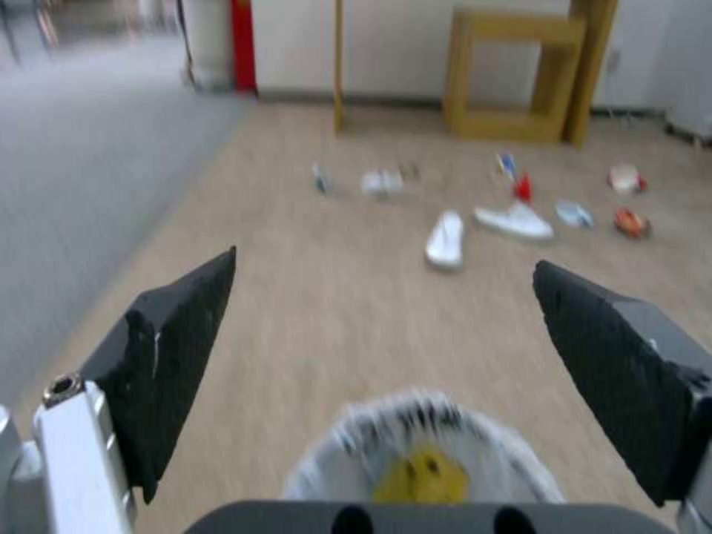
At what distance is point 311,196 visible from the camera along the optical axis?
1354 mm

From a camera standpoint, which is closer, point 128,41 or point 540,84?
point 540,84

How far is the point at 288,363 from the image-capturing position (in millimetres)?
767

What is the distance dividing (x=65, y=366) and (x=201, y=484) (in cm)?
41.2

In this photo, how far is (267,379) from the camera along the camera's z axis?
2.413 ft

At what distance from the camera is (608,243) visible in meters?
1.19

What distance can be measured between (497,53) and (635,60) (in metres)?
0.93

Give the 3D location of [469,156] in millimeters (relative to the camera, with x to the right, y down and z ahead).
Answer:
(555, -416, 1753)

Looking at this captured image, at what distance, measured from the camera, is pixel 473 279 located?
1018mm

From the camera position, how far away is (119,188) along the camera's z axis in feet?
4.43

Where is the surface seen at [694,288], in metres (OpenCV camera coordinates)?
(0.977, 0.041, 1.025)

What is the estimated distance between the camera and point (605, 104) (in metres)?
2.44

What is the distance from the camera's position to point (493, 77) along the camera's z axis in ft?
7.73

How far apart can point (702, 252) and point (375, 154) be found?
4.075 feet

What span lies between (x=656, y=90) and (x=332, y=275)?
2698mm

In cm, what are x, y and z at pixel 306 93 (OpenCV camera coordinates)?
(-33.2, -87.6, 237.9)

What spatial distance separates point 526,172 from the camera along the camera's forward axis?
1634 mm

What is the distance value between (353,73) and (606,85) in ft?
5.59

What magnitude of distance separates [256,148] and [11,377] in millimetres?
1174

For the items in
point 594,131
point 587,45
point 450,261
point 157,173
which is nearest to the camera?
point 450,261

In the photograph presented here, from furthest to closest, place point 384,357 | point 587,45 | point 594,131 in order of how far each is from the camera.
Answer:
1. point 594,131
2. point 587,45
3. point 384,357

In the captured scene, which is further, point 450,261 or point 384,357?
point 450,261

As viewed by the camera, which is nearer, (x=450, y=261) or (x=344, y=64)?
(x=450, y=261)
